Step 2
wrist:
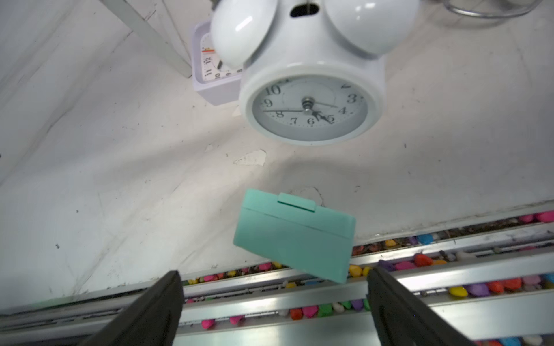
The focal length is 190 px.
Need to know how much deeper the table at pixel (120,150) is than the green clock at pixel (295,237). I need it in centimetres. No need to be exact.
13
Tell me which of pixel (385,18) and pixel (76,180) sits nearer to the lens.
pixel (385,18)
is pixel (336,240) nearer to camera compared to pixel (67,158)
yes
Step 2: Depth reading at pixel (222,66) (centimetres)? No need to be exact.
20
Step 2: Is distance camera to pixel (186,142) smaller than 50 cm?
yes
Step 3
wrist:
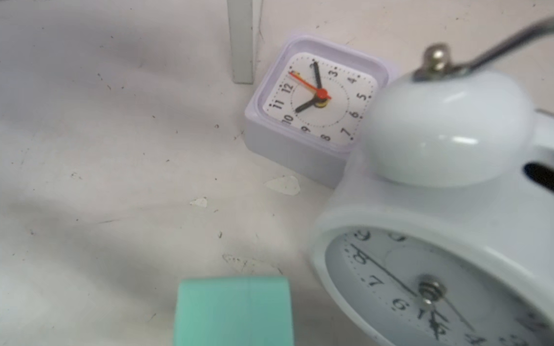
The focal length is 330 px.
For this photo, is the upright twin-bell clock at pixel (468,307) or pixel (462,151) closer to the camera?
pixel (462,151)
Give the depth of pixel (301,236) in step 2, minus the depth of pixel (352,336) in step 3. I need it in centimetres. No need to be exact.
-4
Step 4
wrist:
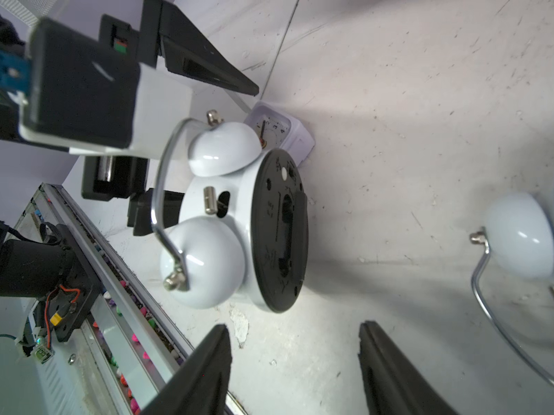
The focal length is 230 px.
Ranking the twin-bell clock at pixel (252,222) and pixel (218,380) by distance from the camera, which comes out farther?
twin-bell clock at pixel (252,222)
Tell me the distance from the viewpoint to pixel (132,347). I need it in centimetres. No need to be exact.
24
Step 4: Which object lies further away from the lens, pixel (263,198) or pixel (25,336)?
pixel (25,336)
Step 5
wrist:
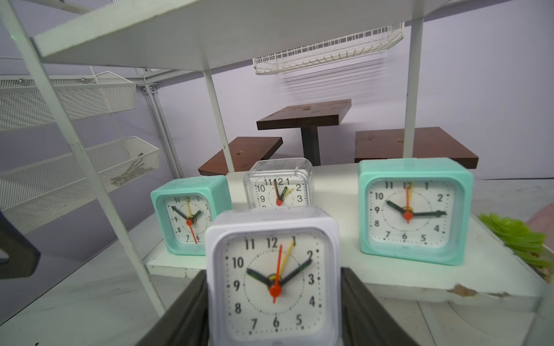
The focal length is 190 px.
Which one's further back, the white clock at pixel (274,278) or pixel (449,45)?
pixel (449,45)
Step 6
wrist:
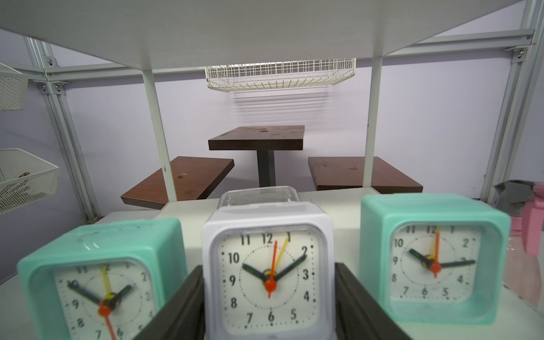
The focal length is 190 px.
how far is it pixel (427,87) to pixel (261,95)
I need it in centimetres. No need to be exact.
42
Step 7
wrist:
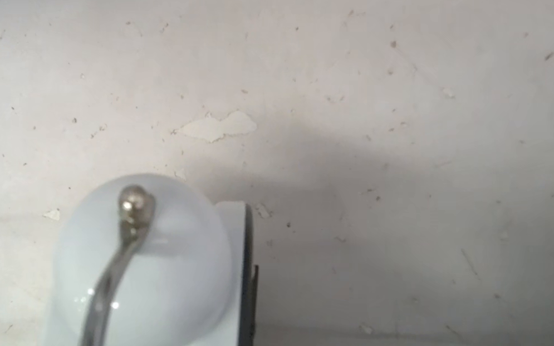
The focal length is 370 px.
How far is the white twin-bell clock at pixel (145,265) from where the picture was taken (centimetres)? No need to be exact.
6
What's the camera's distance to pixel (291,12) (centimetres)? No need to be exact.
18
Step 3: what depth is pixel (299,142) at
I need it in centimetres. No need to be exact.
16
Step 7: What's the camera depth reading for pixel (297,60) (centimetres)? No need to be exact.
17
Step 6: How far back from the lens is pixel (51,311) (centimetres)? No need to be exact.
9
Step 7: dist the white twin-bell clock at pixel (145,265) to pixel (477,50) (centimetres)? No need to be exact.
16
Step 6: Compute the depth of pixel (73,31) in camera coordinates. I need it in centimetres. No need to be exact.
11
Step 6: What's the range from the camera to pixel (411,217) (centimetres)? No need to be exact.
10
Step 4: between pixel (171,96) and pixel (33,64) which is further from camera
pixel (171,96)
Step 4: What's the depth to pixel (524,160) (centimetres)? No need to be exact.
12
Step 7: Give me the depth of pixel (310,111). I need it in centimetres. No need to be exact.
17
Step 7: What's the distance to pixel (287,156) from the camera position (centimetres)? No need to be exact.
17
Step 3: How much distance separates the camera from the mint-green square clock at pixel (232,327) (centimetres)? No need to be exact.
8
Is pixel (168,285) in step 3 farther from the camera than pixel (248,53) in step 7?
no
